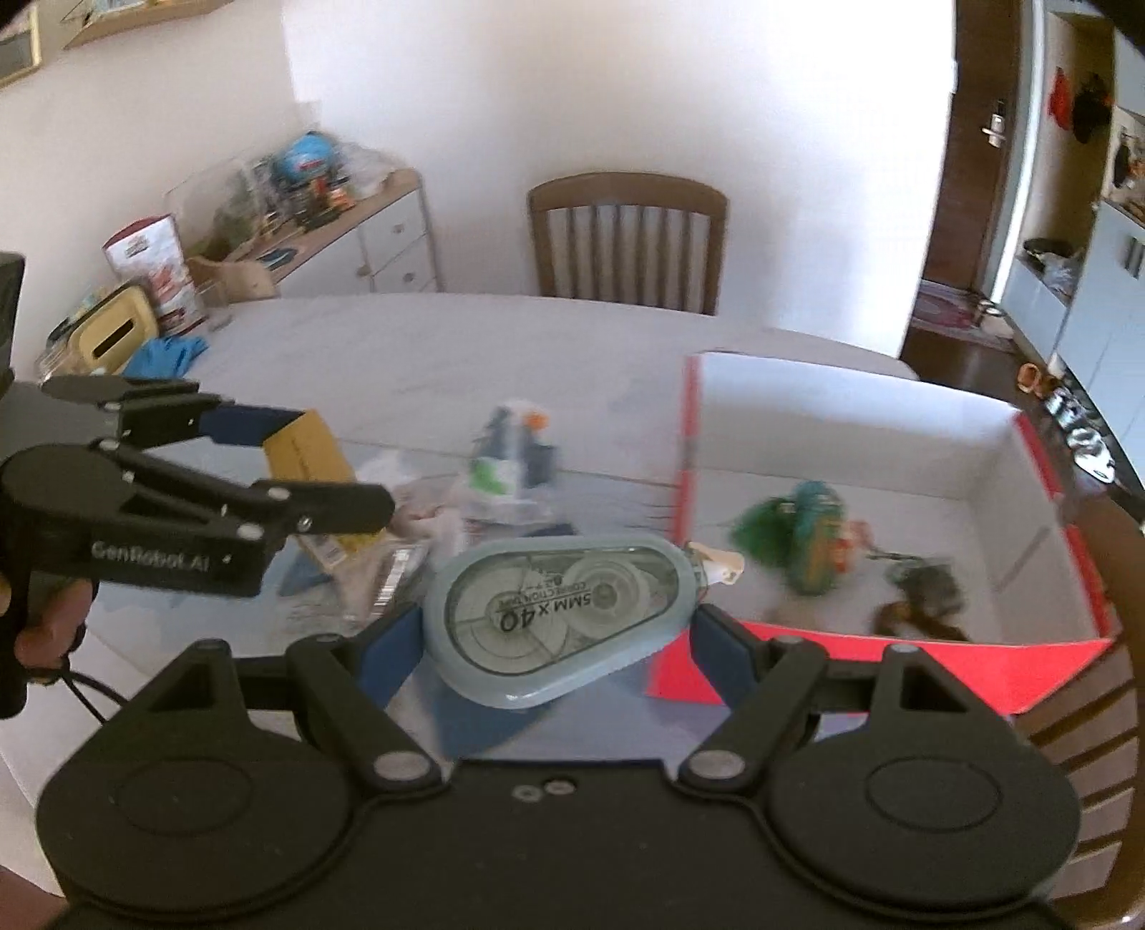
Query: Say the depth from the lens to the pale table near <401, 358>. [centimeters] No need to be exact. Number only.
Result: 60
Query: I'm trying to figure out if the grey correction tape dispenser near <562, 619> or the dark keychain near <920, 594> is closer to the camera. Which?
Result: grey correction tape dispenser
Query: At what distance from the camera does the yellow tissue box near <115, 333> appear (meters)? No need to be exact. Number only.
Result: 0.63
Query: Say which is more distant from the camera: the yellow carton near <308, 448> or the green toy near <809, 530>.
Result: green toy
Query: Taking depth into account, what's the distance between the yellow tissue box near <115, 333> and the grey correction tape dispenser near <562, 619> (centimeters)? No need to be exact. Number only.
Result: 95
